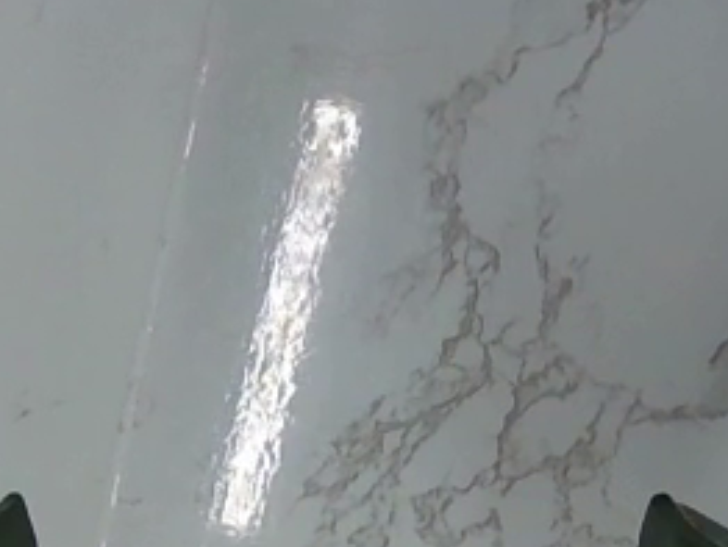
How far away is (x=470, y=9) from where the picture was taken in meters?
0.228

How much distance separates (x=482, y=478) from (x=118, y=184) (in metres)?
0.107

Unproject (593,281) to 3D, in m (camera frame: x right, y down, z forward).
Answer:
(0.047, 0.002, 0.225)

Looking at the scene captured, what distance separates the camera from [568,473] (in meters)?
0.229

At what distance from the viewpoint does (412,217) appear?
0.770 ft

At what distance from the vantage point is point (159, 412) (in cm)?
25.5

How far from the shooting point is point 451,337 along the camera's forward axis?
234mm

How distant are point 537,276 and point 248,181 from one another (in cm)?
6.7

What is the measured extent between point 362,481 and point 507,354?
0.145 ft

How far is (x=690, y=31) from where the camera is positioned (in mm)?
216

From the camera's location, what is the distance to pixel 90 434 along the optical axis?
261 mm

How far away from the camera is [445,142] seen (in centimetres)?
23.1

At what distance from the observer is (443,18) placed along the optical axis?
23.0 cm

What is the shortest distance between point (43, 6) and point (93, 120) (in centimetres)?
2.9

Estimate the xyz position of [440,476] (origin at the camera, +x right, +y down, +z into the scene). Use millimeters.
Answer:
(17, 45, 237)

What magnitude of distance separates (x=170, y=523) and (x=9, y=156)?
0.096 metres

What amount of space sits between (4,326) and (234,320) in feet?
0.202

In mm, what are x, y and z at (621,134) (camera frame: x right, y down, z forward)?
(51, -27, 221)
